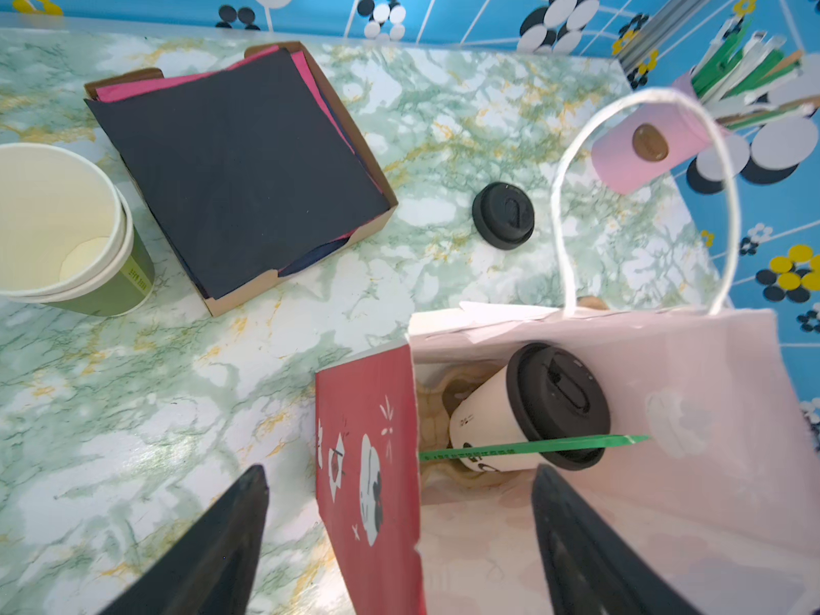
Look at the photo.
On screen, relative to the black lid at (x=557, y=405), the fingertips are lower.
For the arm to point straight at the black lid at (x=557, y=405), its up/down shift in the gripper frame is 0.095 m down.
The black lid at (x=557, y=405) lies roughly 0.197 m from the fingertips.
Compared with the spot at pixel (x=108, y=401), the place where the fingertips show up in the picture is lower.
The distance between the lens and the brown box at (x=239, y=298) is 0.320 m.
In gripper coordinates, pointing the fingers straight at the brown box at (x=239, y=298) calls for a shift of 0.143 m to the left and 0.063 m down.
